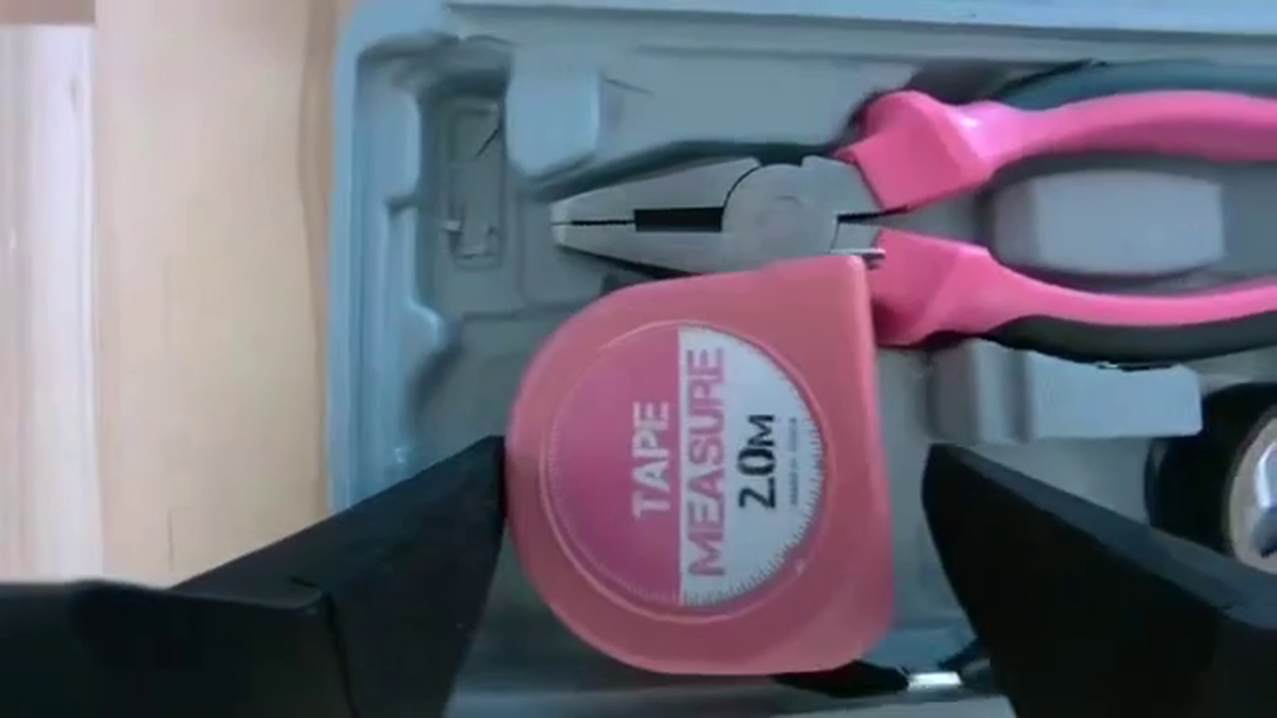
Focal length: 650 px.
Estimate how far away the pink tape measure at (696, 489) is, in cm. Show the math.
Actual size ≈ 5.8 cm
Endpoints: (679, 280), (712, 673)
Size in pixels = √((712 - 679)² + (673 - 280)²) = 394 px
Distance from the camera = focal length · actual size / size in pixels = 650 · 5.8 / 394 = 9.6 cm
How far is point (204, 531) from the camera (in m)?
0.12
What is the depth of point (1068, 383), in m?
0.12
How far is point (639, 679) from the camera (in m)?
0.11
